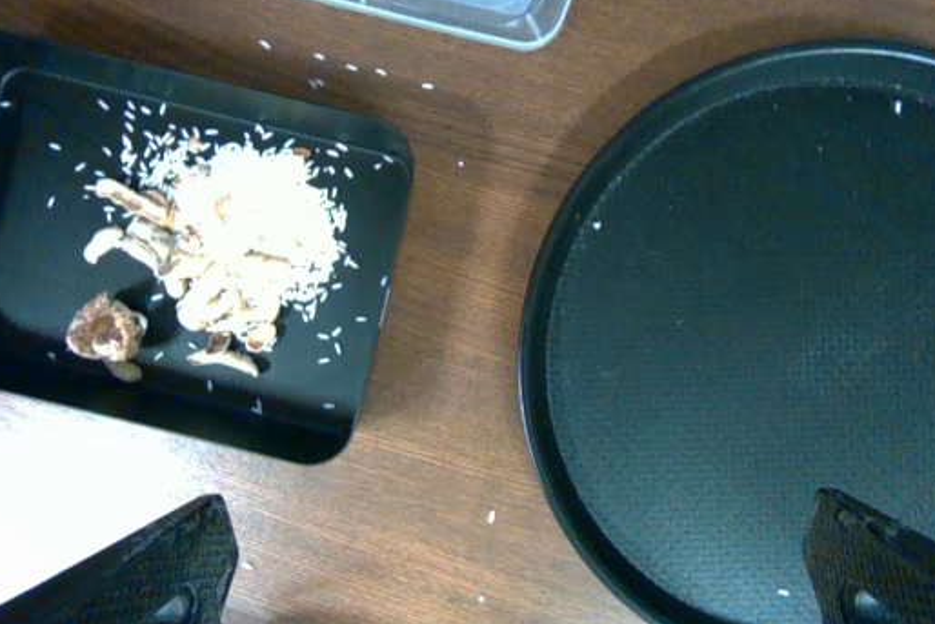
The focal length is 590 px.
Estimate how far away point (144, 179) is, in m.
0.35
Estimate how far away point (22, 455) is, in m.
0.36
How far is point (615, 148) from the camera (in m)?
0.33
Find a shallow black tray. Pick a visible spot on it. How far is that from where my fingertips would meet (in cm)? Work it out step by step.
Where the fingertips would meet: at (519, 525), depth ≈ 9.5 cm
Shallow black tray: at (24, 86), depth ≈ 34.7 cm
Forward = object depth - fingertip depth = 34.7 - 9.5 = 25.2 cm
Right of the fingertips ≈ -29.6 cm
Down from the fingertips ≈ -17.0 cm
Total distance = √(forward² + right² + down²) = √(25.2² + (-29.6)² + (-17.0)²) = 42.4 cm
